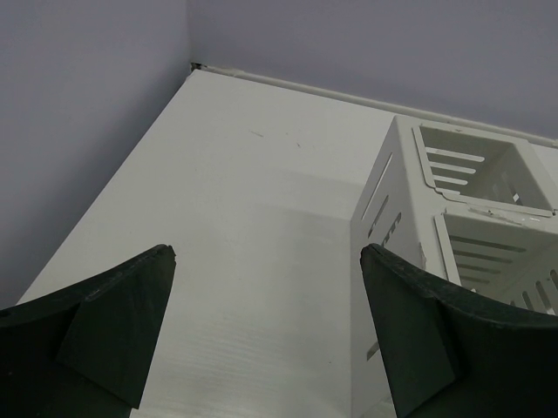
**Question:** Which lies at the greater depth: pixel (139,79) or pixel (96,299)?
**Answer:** pixel (139,79)

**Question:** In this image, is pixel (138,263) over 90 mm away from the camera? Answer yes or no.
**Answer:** yes

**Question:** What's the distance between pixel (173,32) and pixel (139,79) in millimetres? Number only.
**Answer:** 117

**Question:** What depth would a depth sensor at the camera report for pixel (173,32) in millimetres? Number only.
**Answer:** 483

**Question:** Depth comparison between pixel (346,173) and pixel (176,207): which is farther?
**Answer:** pixel (346,173)

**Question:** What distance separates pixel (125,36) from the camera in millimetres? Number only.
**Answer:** 370

